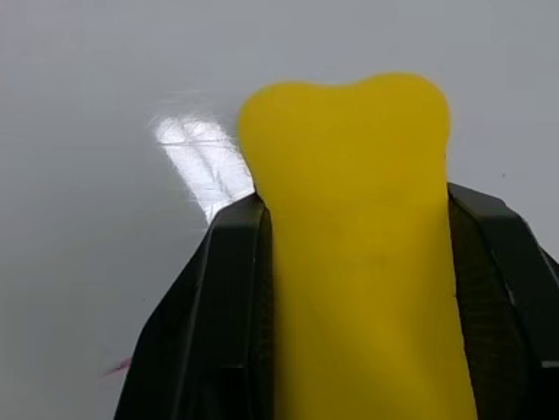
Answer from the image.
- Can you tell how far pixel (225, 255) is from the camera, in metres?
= 0.075
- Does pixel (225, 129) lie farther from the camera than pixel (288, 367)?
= yep
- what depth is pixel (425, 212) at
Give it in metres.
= 0.090
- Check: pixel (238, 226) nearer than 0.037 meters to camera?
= nope
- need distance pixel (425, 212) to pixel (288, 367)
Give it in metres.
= 0.031
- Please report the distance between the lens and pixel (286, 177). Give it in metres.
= 0.093
